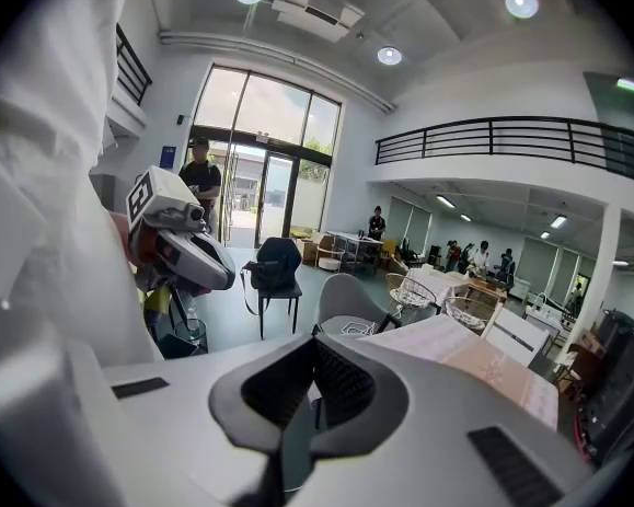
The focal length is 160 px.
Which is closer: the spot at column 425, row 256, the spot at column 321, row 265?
spot at column 321, row 265

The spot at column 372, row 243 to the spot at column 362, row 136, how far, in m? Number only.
3.24

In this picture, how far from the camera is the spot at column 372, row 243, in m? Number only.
3.46

